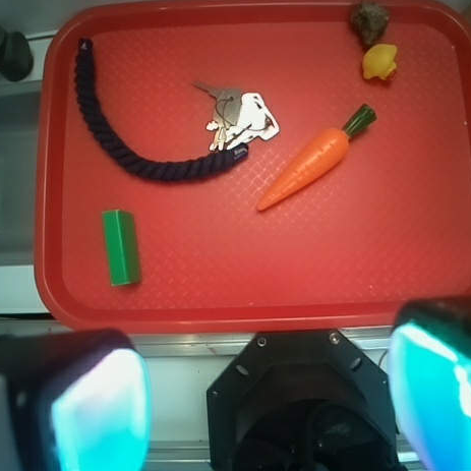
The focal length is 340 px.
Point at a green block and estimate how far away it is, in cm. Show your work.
Location: (120, 247)
Edges: (116, 209), (126, 284)
Span in pixels = sqrt((126 - 116)**2 + (284 - 209)**2) = 76 px
Physical span ~ 6.1 cm
Depth = focal length * physical span / span in pixels = 340 * 6.1 / 76 = 27.3 cm
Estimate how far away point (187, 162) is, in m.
0.29
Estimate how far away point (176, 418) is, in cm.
28.2
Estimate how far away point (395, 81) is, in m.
0.30
